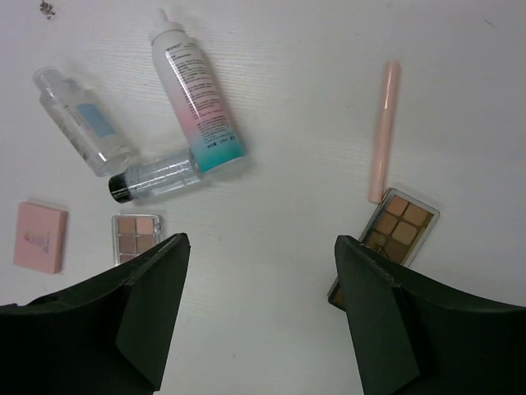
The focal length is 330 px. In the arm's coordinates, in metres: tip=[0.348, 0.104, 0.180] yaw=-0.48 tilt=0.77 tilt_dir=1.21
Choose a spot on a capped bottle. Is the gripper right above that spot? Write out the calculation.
Capped bottle: pixel (156, 176)
Spot straight below the gripper: (284, 201)
Error right in the picture ~ -0.119 m
Error up in the picture ~ 0.026 m
Picture right, in the arm's axes = (cos(yaw), sin(yaw)) = (cos(-0.48), sin(-0.48)) = (0.887, -0.462)
Picture up, in the arm's axes = (-sin(yaw), cos(yaw)) = (0.462, 0.887)
Move = error right * picture right + error up * picture up = -0.119 * (0.887, -0.462) + 0.026 * (0.462, 0.887) = (-0.094, 0.078) m
Goal = tip + move = (0.348, 0.104) + (-0.094, 0.078) = (0.254, 0.182) m
Distance to move = sqrt((-0.094)**2 + 0.078**2) = 0.122 m
Lined up (within 0.02 m)? 0.122 >= 0.02, so no
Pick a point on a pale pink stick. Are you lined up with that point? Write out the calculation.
Pale pink stick: pixel (384, 127)
Spot straight below the gripper: (284, 201)
Error right in the picture ~ 0.094 m
Error up in the picture ~ 0.069 m
Picture right, in the arm's axes = (cos(yaw), sin(yaw)) = (cos(-0.48), sin(-0.48)) = (0.887, -0.462)
Picture up, in the arm's axes = (-sin(yaw), cos(yaw)) = (0.462, 0.887)
Move = error right * picture right + error up * picture up = 0.094 * (0.887, -0.462) + 0.069 * (0.462, 0.887) = (0.115, 0.018) m
Goal = tip + move = (0.348, 0.104) + (0.115, 0.018) = (0.463, 0.122) m
Distance to move = sqrt(0.115**2 + 0.018**2) = 0.116 m
Lined up (within 0.02 m)? 0.116 >= 0.02, so no
